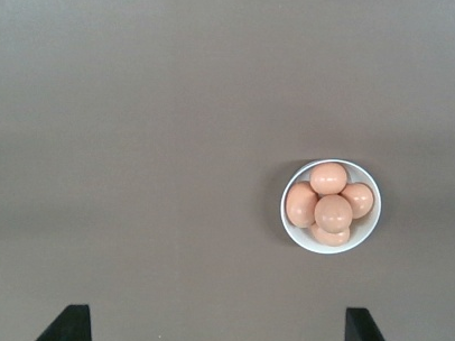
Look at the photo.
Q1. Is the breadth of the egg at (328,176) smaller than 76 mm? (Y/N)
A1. Y

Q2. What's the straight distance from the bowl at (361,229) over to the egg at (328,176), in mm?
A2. approx 84 mm

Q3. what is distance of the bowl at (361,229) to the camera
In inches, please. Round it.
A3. Its depth is about 21 in.

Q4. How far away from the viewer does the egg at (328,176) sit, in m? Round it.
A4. Somewhere near 0.50 m.

